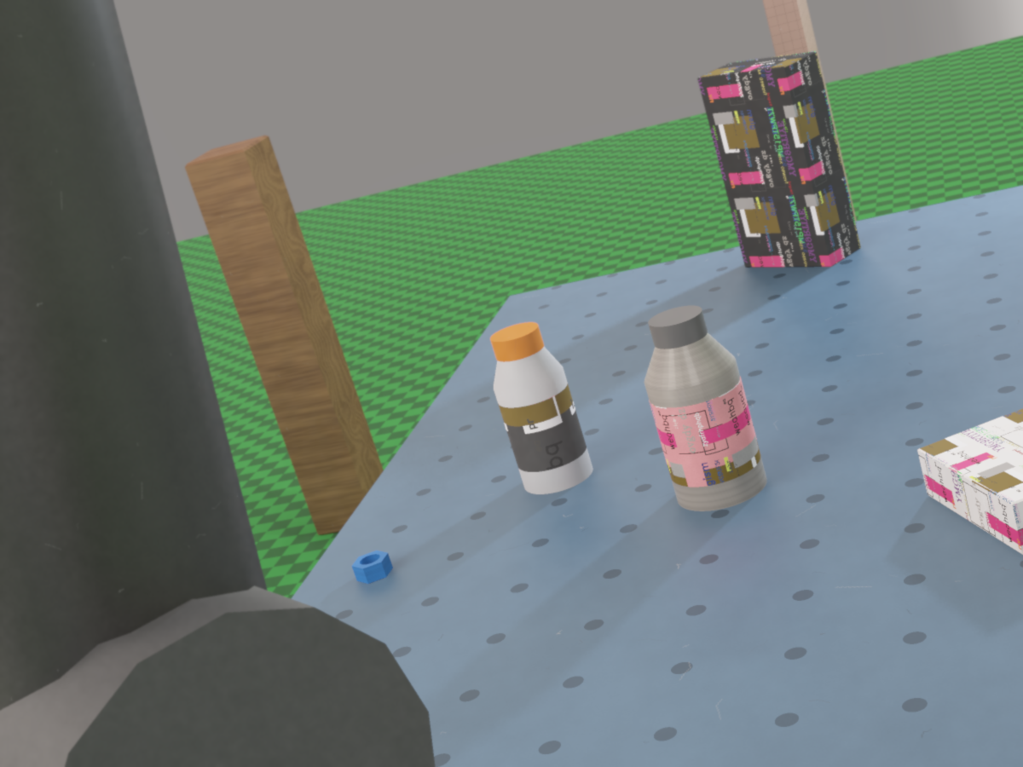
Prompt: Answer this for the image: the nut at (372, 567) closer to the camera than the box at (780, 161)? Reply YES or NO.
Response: YES

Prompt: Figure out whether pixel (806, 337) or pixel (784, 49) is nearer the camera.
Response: pixel (806, 337)

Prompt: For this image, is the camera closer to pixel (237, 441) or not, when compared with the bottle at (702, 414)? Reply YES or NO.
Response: NO

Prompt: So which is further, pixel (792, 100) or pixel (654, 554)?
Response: pixel (792, 100)

